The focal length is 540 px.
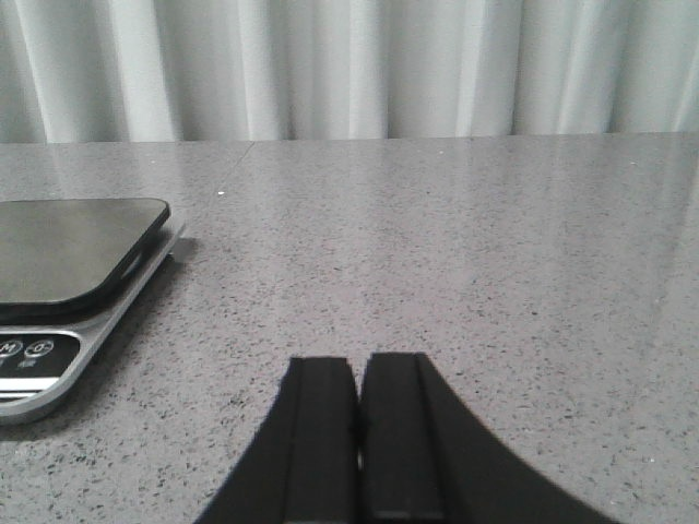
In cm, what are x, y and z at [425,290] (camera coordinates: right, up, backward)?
(5.0, -2.6, -34.0)

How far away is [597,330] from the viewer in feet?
0.984

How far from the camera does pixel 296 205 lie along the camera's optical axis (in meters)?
0.481

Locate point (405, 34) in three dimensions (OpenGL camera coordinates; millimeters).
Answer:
(75, 269, -676)

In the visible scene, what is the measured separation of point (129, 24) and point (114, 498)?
60.5 cm

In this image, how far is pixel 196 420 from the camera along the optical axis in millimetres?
240

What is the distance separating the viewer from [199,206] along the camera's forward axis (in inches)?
19.00

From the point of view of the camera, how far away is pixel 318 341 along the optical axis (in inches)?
11.53

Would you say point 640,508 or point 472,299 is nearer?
point 640,508

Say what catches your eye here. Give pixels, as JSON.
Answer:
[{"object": "scale", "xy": [66, 273]}]

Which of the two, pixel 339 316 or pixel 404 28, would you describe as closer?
pixel 339 316

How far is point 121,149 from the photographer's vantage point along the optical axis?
0.671 m

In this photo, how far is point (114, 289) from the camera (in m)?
0.299

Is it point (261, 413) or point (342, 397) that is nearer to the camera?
point (342, 397)

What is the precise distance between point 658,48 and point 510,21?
19.3cm

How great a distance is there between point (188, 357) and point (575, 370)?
0.643 ft

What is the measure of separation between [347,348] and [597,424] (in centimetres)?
12.2

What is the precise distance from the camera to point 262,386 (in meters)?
0.259
